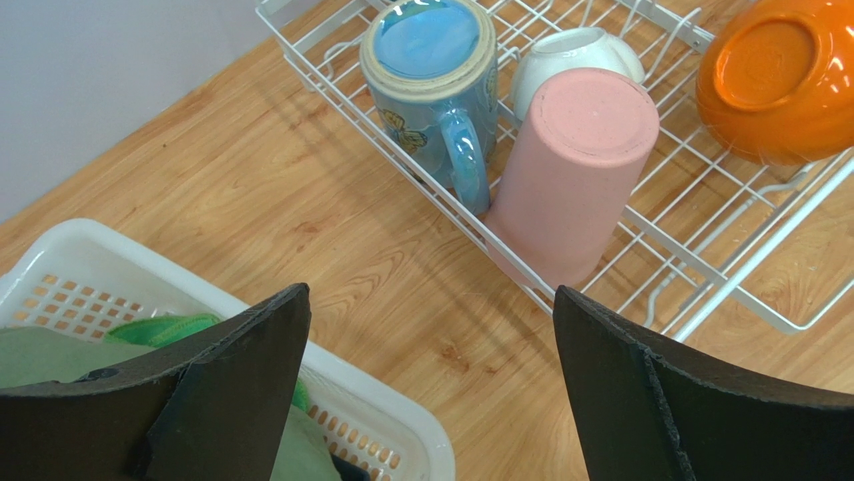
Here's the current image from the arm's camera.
Of the small white cup at (579, 47) and the blue patterned mug, how many sit further left in the photo than the blue patterned mug: none or one?
[A] none [B] one
A
Which edge of the photo, left or right, is the small white cup at (579, 47) farther from?
[A] right [B] left
B
Which half of the photo could you skip when looking for the pink cup at (588, 132), right or left?
[A] right [B] left
B
If the white basket at (87, 282) had to be moved to sit on the centre marker, should it go right or left?
[A] right [B] left
A
